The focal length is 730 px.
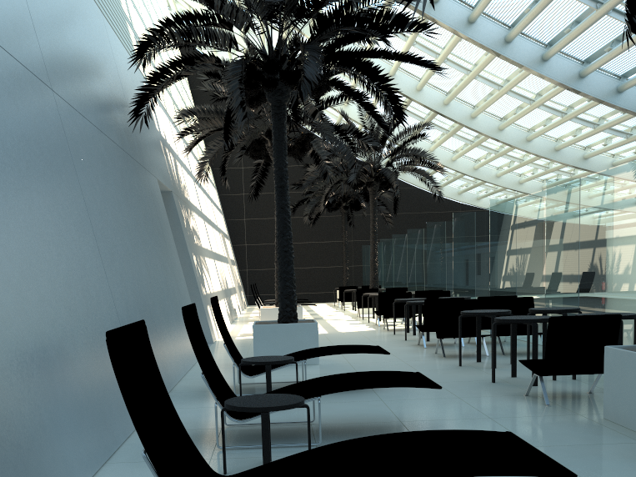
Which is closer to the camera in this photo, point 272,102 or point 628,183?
point 628,183

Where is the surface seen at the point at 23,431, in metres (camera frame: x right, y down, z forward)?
(-1.66, 1.08, 3.91)

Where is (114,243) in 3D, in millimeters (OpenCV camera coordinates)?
(-2227, 58, 7967)

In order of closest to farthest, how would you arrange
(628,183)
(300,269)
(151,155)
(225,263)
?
(628,183)
(151,155)
(225,263)
(300,269)

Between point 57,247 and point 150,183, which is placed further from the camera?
point 150,183

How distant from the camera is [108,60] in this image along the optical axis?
11.6 m

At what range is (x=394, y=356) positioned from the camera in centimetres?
1177

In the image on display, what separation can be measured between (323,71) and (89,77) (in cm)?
370

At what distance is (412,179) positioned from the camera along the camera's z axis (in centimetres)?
3628

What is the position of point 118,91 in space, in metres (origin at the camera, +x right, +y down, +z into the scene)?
(-3.10, -2.24, 11.70)

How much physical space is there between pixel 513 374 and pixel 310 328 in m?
3.22

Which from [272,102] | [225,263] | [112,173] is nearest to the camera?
[112,173]

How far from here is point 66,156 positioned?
694 cm

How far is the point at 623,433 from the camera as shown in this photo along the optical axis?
5826mm

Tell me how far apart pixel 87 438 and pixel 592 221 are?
8.28m

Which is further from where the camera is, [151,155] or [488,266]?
[488,266]

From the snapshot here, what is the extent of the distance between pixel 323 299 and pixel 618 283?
87.4 ft

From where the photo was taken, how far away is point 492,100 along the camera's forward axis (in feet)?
72.2

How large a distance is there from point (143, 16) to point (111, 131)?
11.7m

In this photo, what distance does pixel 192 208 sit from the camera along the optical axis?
62.8 ft

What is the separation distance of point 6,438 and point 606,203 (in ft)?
29.3

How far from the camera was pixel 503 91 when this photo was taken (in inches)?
827

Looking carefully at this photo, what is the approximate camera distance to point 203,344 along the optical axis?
6264mm
